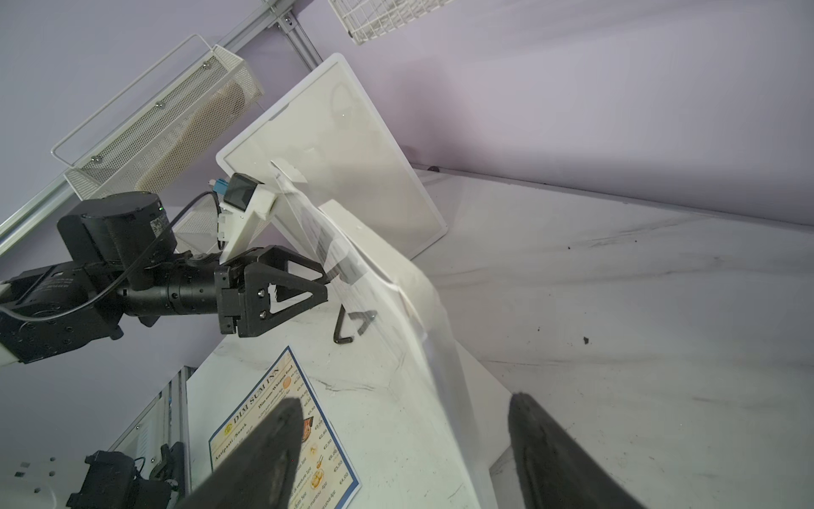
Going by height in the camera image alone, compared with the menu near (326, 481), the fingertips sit higher.
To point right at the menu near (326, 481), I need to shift 10 cm to the left and 32 cm down.
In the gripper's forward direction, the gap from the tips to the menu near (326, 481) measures 14 cm.
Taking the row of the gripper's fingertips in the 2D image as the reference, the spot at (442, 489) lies below it.
